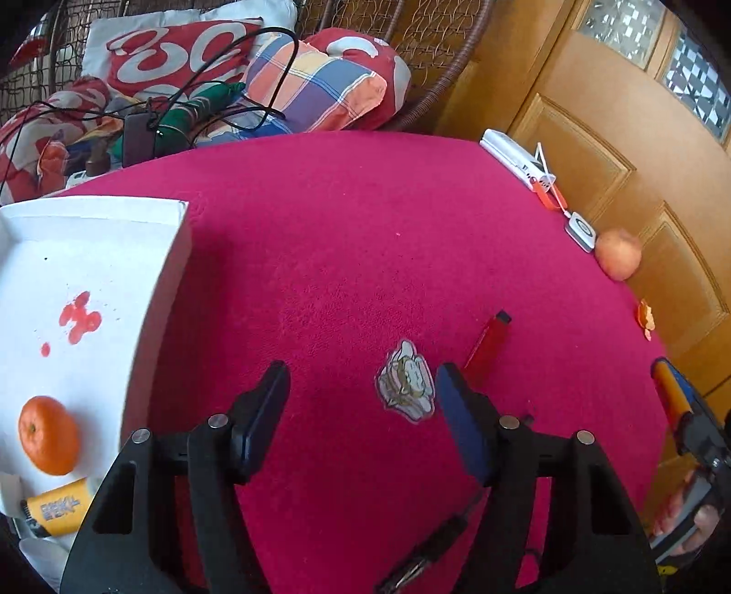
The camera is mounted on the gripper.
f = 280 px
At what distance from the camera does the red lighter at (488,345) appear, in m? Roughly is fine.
Roughly 0.16 meters.
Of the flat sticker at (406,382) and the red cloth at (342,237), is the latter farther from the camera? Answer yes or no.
Yes
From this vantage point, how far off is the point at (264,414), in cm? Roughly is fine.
Estimated at 9 centimeters.
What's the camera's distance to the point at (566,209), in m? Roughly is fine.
0.39 meters or so.
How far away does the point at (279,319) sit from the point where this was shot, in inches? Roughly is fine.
6 inches.
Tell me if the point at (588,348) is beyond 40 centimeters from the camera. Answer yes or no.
No
